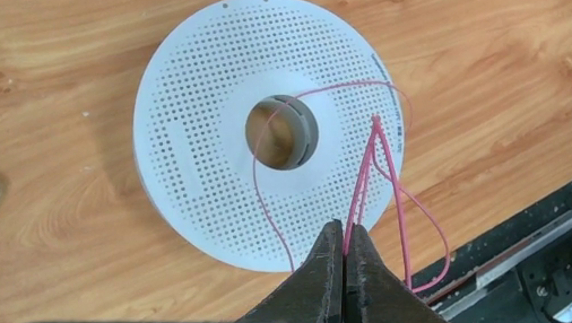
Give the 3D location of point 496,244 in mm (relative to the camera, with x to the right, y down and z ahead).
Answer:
(223, 88, 490)

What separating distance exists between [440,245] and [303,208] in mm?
183

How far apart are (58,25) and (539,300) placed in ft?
1.68

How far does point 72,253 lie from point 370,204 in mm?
220

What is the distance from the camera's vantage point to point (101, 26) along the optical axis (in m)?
0.39

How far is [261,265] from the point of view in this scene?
34.4cm

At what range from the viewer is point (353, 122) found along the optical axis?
14.61 inches

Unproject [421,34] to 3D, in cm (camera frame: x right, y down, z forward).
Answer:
(13.3, -12.5, 47.1)

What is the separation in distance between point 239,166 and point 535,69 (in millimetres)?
366

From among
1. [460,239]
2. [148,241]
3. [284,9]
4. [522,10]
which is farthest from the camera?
[522,10]

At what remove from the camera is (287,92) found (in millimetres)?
358

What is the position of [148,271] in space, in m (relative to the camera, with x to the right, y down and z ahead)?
(-0.103, 0.084, 0.386)

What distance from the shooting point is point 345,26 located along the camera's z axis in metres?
0.37

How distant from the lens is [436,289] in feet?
1.53

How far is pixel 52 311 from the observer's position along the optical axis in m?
0.37

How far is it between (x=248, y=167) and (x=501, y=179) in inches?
11.48

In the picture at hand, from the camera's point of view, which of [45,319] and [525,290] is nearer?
[45,319]

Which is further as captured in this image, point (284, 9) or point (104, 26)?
point (104, 26)

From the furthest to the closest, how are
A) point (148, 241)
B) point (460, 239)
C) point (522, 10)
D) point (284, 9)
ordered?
point (522, 10), point (460, 239), point (148, 241), point (284, 9)

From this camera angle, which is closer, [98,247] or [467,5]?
[98,247]

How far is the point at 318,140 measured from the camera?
1.191ft

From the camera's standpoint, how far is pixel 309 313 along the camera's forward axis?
81 millimetres
